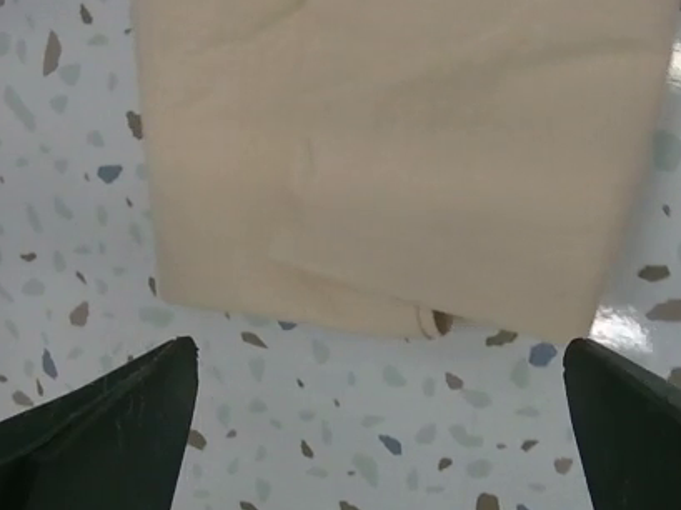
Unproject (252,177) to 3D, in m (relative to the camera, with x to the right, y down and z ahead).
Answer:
(-0.046, -0.040, 0.350)

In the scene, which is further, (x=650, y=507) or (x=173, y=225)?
(x=173, y=225)

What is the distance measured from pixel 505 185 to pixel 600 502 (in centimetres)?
18.9

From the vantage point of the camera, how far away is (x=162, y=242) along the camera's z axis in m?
0.38

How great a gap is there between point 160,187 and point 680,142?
267mm

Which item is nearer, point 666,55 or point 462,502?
point 666,55

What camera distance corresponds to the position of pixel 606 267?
0.28m

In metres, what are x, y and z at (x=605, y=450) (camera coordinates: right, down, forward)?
(0.049, 0.036, 0.117)

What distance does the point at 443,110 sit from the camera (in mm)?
297

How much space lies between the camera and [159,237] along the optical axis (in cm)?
38.2

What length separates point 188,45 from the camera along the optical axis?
1.108 feet

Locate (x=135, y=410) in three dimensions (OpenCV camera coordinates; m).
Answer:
(-0.035, 0.027, 0.113)

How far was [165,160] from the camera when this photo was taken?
0.37m

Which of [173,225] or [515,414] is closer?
[515,414]

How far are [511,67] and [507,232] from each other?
0.233ft

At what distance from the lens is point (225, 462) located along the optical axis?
1.406 feet

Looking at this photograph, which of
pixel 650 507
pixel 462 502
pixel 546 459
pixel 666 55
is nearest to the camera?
pixel 650 507

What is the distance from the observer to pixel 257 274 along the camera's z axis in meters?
0.36

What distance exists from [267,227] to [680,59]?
213 mm

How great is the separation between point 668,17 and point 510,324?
0.14 metres

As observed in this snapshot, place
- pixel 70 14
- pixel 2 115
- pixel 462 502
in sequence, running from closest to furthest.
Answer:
pixel 462 502 → pixel 70 14 → pixel 2 115

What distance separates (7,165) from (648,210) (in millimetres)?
394

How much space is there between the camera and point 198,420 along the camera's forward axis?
1.411 feet
